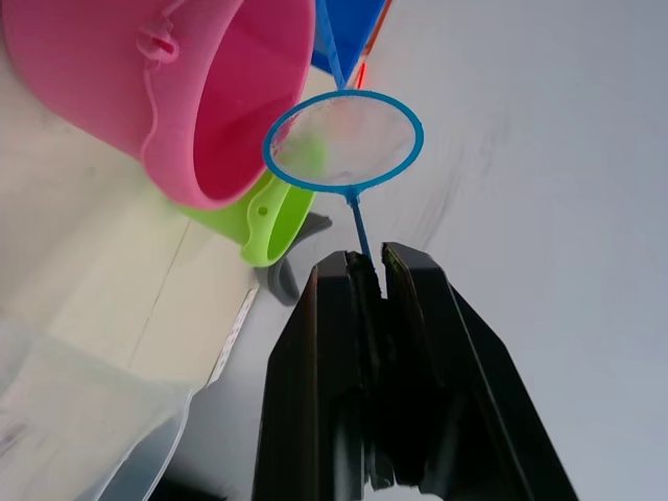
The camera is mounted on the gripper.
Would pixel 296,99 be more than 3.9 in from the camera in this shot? yes
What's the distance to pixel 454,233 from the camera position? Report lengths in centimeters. 71 cm
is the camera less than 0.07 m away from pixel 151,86 no
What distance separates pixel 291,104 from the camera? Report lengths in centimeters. 24 cm
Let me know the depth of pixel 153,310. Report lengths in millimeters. 389 mm
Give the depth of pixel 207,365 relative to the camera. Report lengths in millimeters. 658 mm
